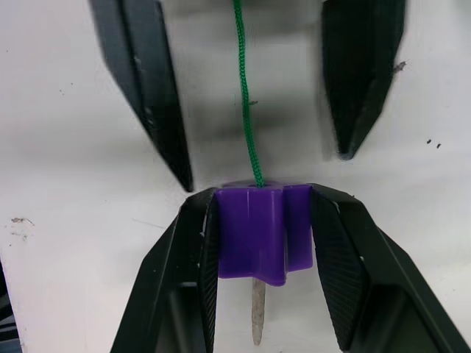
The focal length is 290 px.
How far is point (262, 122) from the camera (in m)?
0.108
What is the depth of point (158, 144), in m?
0.074
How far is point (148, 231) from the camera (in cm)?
10.7
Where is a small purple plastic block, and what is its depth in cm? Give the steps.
Position in the image: (266, 235)
Edge pixels: (262, 188), (266, 282)
Span in pixels = √((266 − 262)² + (282 − 188)²) = 94 px
Real span ≈ 2.9 cm
Depth = focal length × real span / span in pixels = 290 × 2.9 / 94 = 8.9 cm
